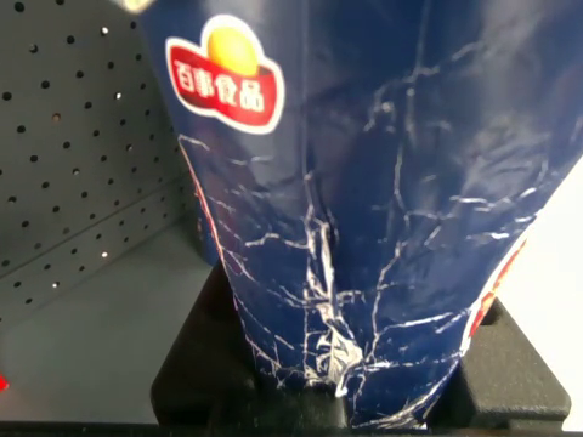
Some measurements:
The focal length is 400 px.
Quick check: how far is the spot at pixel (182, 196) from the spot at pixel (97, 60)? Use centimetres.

16.7 cm

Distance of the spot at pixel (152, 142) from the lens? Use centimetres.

37.3 cm

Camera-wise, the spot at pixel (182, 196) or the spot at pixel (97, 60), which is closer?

The spot at pixel (97, 60)

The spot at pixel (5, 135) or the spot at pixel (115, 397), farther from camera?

The spot at pixel (115, 397)

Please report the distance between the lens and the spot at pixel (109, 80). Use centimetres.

31.2 cm

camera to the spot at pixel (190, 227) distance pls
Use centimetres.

45.3 cm

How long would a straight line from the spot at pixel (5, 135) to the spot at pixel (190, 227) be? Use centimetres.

20.6 cm

